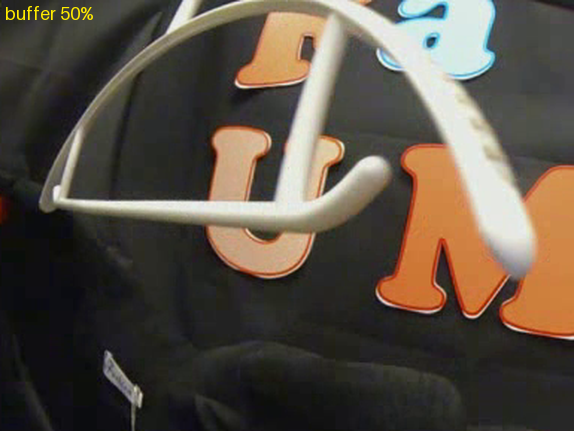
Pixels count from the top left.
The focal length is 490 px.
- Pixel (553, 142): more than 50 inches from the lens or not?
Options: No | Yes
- No
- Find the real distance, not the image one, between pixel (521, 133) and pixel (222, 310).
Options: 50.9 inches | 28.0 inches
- 28.0 inches
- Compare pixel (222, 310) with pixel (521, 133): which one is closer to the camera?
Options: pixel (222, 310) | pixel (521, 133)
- pixel (521, 133)
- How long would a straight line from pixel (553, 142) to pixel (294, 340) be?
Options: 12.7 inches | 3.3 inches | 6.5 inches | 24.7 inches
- 24.7 inches
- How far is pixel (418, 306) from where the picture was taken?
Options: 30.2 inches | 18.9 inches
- 30.2 inches
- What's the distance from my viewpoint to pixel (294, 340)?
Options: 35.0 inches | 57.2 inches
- 35.0 inches
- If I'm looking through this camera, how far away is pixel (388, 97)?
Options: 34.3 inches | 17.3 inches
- 34.3 inches
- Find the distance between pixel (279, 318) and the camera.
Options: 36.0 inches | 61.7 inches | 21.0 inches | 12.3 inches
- 36.0 inches
